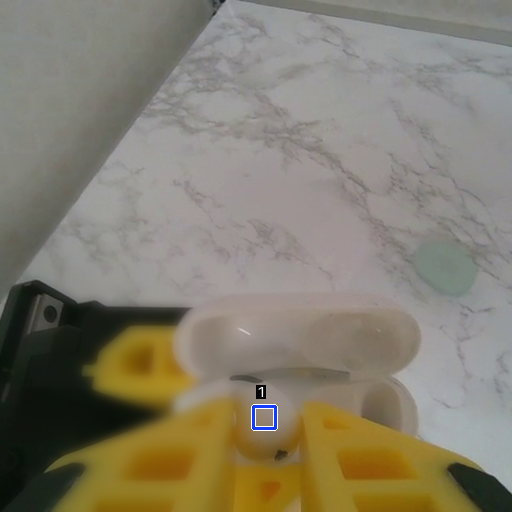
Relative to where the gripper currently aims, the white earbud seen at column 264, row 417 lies 1 mm to the left and 8 mm up.
